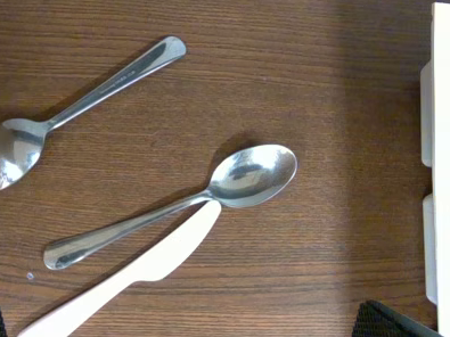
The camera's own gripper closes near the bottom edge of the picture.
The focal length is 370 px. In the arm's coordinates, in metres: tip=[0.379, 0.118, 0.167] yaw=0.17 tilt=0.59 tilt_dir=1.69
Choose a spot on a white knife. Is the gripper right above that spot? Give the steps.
White knife: pixel (48, 331)
Where the gripper would land: (172, 271)
Error right in the picture ≈ -0.087 m
Error up in the picture ≈ -0.042 m
Picture right, in the arm's axes = (cos(yaw), sin(yaw)) = (cos(0.17), sin(0.17)) = (0.986, 0.169)
Picture up, in the arm's axes = (-sin(yaw), cos(yaw)) = (-0.169, 0.986)
Move = error right × picture right + error up × picture up = -0.087 × (0.986, 0.169) + (-0.042) × (-0.169, 0.986) = (-0.079, -0.056) m
Goal = tip + move = (0.379, 0.118) + (-0.079, -0.056) = (0.300, 0.062) m
Length of the move = √((-0.079)² + (-0.056)²) = 0.097 m
Lined up (within 0.02 m)? 0.097 ≥ 0.02, so no
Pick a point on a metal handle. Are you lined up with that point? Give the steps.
Metal handle: pixel (166, 50)
Where the gripper would land: (172, 271)
Error right in the picture ≈ -0.007 m
Error up in the picture ≈ 0.169 m
Picture right, in the arm's axes = (cos(yaw), sin(yaw)) = (cos(0.17), sin(0.17)) = (0.986, 0.169)
Picture up, in the arm's axes = (-sin(yaw), cos(yaw)) = (-0.169, 0.986)
Move = error right × picture right + error up × picture up = -0.007 × (0.986, 0.169) + 0.169 × (-0.169, 0.986) = (-0.035, 0.165) m
Goal = tip + move = (0.379, 0.118) + (-0.035, 0.165) = (0.344, 0.283) m
Length of the move = √((-0.035)² + 0.165²) = 0.169 m
Lined up (within 0.02 m)? 0.169 ≥ 0.02, so no
